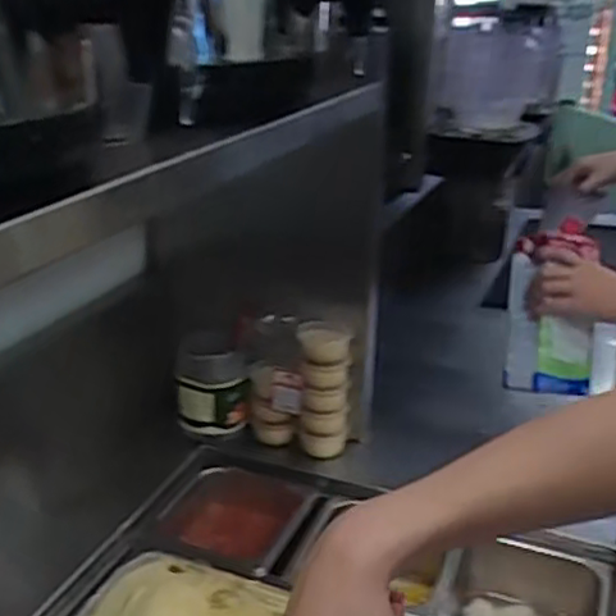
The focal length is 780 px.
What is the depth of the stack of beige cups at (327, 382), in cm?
97.2
